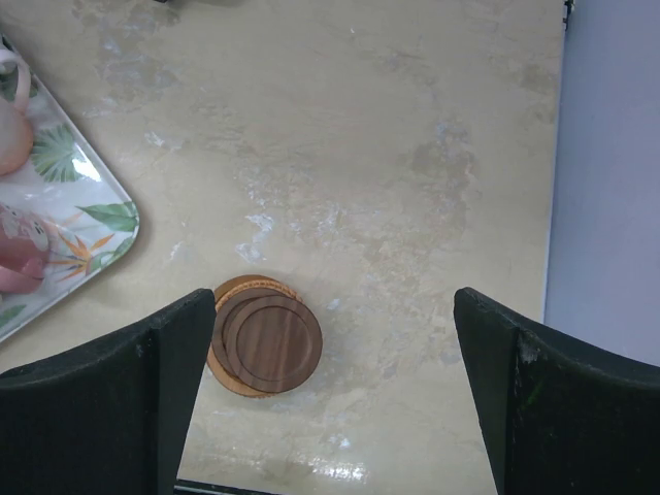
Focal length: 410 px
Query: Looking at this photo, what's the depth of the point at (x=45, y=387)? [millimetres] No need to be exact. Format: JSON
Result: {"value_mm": 64}
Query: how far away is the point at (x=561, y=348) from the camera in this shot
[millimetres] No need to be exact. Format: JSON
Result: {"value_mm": 89}
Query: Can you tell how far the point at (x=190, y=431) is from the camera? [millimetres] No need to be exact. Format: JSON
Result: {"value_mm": 422}
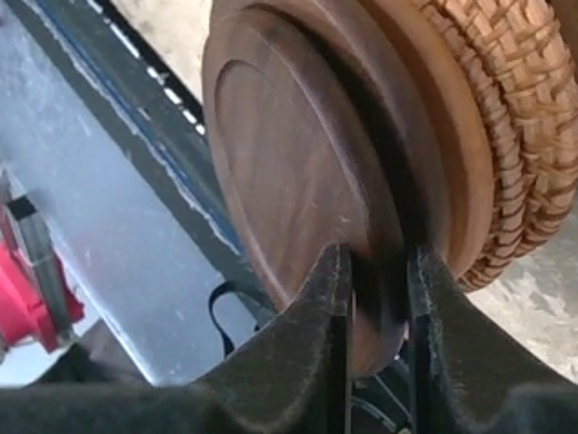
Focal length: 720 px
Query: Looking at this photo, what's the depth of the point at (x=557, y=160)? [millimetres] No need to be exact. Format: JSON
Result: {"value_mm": 154}
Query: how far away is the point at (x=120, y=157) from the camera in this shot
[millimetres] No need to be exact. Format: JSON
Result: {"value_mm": 518}
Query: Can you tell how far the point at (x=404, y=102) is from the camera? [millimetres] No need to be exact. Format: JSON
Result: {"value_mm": 139}
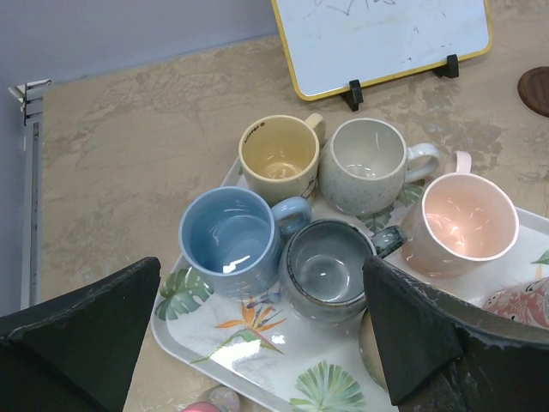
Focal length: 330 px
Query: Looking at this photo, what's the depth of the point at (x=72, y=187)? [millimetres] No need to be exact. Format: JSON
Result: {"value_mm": 441}
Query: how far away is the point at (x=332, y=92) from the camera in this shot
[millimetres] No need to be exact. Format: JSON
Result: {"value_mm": 449}
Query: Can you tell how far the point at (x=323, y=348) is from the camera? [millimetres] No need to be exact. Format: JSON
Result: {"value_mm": 345}
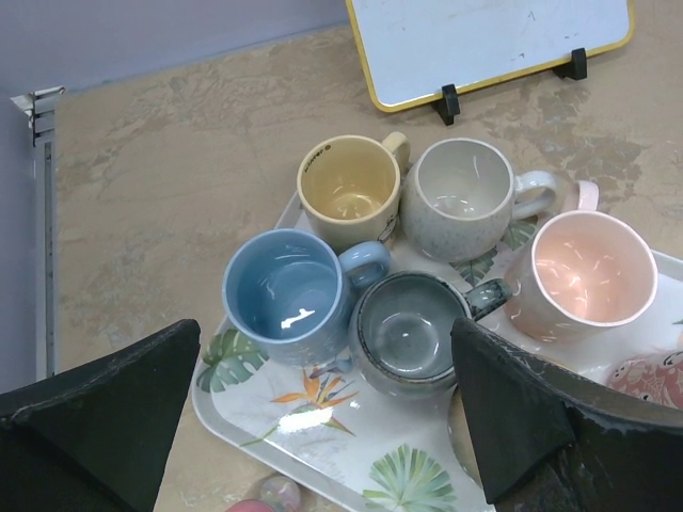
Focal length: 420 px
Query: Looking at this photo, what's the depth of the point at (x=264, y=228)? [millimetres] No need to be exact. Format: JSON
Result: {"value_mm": 424}
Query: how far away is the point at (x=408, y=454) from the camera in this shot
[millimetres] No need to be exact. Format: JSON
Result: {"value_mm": 339}
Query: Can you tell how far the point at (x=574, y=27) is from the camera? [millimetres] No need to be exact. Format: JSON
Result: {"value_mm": 434}
